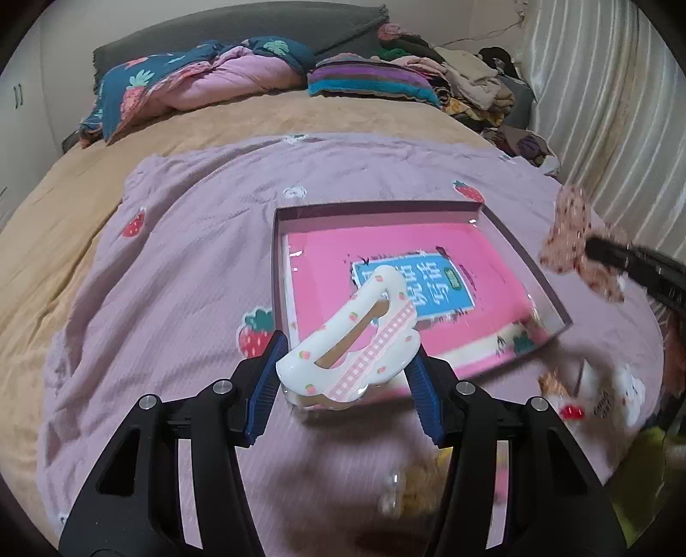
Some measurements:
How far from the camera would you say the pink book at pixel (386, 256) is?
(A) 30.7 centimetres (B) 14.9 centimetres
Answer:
A
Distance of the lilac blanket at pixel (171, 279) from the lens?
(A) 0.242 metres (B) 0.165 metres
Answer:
A
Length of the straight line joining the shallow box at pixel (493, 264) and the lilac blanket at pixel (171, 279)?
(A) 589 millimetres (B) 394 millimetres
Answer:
B
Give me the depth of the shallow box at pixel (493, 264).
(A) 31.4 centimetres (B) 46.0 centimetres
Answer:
A
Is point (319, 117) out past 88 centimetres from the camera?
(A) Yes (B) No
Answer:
B
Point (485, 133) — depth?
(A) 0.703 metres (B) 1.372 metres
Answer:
B
